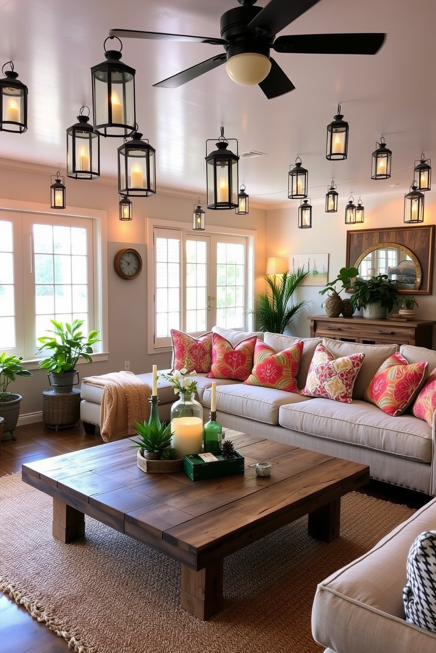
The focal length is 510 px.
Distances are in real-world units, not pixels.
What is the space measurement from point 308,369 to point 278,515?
89.5 inches

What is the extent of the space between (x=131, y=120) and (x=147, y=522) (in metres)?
1.55

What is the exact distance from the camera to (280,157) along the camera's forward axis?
4602mm

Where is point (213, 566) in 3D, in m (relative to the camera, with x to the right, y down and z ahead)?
(-0.02, 0.99, 2.08)

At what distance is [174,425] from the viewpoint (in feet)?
8.63

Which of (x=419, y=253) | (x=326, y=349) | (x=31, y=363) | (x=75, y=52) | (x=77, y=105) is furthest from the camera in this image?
(x=419, y=253)

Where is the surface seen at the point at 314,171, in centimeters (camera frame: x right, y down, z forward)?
(100, -160, 521)

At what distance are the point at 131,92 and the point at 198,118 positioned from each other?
5.95 feet

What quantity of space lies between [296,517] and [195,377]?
2586mm

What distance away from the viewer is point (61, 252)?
17.4 feet

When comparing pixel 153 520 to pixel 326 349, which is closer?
pixel 153 520

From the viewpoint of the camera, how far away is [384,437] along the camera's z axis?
127 inches

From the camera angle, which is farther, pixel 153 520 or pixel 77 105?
pixel 77 105

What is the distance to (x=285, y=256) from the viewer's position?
7535 mm

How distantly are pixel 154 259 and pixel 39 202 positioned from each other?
1.56 m

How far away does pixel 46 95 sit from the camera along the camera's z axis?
3037 millimetres

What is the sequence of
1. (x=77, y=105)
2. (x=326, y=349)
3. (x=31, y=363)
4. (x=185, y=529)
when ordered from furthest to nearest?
(x=31, y=363), (x=326, y=349), (x=77, y=105), (x=185, y=529)

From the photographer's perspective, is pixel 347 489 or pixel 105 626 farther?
pixel 347 489

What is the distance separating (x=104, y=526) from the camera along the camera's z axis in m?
2.89

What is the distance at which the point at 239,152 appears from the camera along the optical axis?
4.43 m

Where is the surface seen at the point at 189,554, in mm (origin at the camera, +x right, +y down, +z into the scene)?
(-107, 848, 1880)

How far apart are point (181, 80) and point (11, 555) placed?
2423 millimetres

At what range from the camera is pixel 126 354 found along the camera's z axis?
5.93m
